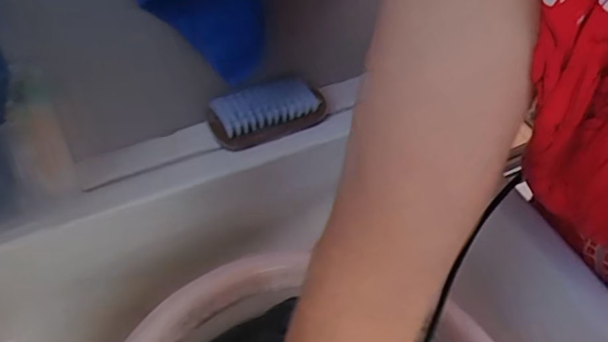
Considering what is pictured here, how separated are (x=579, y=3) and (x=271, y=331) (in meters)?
0.41

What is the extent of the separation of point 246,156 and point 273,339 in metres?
0.18

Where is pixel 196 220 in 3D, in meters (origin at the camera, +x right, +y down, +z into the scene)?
(-0.113, 0.052, 0.545)

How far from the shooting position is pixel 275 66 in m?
0.53

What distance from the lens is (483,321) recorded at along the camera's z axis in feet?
1.54

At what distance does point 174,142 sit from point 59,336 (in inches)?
8.82

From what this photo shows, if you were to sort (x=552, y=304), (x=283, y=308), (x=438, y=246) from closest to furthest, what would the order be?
(x=438, y=246) < (x=552, y=304) < (x=283, y=308)

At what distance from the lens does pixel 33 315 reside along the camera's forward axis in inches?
19.17

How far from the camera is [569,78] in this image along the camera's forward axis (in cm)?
20.3

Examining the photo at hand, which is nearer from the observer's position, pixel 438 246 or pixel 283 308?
pixel 438 246

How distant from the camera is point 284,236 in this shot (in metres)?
0.63

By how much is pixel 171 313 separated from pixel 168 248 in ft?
0.31

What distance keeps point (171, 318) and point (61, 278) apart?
4.50 inches

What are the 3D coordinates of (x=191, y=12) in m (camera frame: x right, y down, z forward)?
(-0.093, -0.131, 0.427)

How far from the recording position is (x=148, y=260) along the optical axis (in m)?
0.55

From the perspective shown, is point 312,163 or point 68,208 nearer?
point 68,208

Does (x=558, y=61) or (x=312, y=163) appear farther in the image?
(x=312, y=163)

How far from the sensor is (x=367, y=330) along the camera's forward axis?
0.27 meters

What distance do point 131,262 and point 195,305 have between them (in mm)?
94

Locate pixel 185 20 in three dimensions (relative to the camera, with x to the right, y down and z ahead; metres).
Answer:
(-0.098, -0.125, 0.428)

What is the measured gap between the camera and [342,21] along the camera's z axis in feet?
1.71

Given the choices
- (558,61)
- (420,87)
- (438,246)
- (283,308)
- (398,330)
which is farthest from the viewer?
(283,308)

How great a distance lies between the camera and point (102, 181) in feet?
1.64
